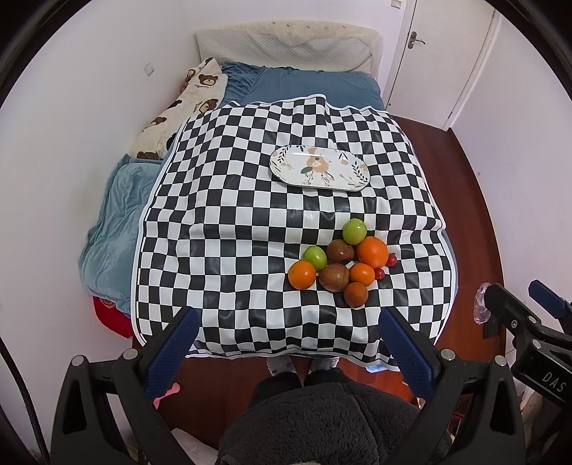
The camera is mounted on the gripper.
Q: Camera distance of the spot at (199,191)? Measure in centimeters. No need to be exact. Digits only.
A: 51
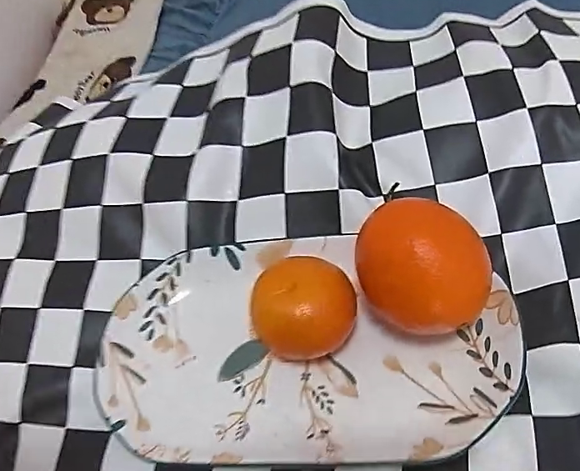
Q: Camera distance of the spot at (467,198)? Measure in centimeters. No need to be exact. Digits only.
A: 35
